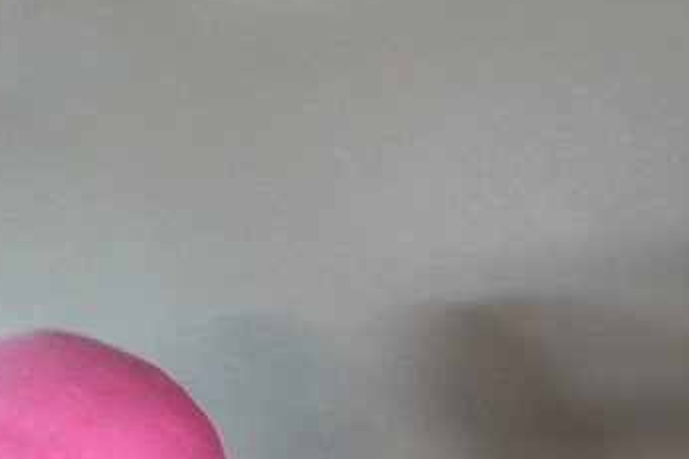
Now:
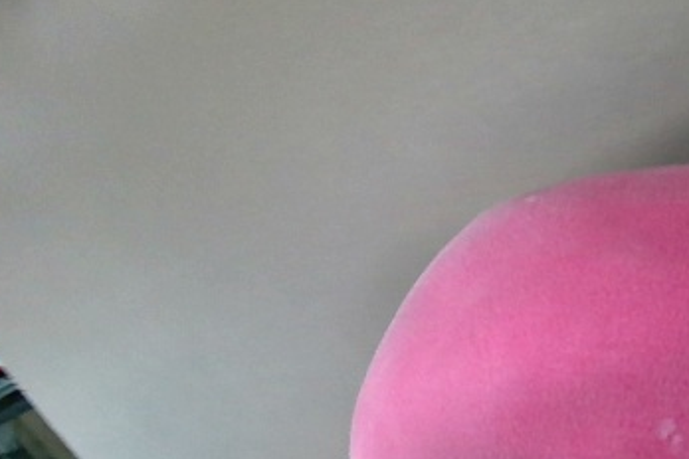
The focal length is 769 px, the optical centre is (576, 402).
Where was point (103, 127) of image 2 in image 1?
[193, 88]
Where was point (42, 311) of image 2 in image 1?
out of view
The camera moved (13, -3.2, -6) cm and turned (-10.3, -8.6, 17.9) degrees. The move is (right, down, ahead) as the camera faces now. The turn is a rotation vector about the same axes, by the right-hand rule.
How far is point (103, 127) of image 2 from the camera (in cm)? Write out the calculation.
Same point in image 1: (193, 88)
Lens distortion: small
Corrected for the turn = (193, 88) rotated by (10.3, 8.6, -17.9) degrees = (206, 66)
Shift in x = 206 − 103 = 103 px
Pixels from centre = 206 − 576 = -370 px
Depth = (focal length × move right − pixels from centre × move ahead) / shift = (769 × 13 − (-370) × (-6)) / 103 = (9997 − 2220) / 103 = 7777 / 103 = 75.5 cm
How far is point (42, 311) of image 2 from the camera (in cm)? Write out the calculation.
Same point in image 1: out of view, so can't triangulate
Estimated depth ≈ 110.0 cm
